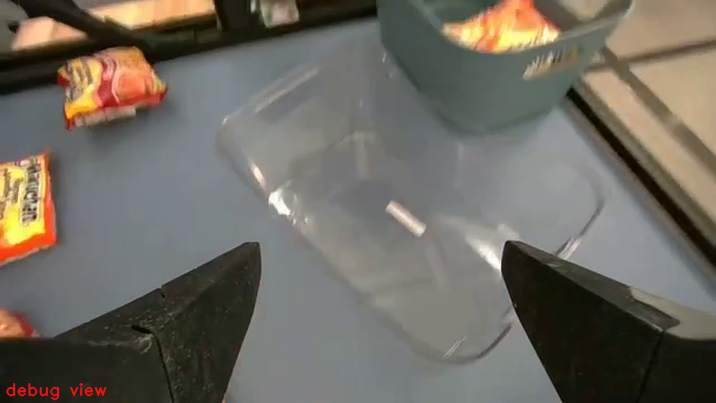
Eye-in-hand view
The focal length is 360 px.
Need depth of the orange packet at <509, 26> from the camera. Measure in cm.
about 37.4 cm
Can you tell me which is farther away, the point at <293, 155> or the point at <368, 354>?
the point at <293, 155>
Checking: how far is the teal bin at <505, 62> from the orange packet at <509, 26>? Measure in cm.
about 9.4 cm
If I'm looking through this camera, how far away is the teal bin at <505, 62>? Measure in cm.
about 31.0 cm
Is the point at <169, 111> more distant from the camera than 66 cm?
no
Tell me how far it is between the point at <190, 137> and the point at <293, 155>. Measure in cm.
about 15.3 cm
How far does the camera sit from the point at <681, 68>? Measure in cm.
about 157.5 cm
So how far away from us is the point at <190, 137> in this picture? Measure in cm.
about 43.2 cm
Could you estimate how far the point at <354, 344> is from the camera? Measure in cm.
about 29.4 cm
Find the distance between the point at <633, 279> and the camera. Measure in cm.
about 30.7 cm
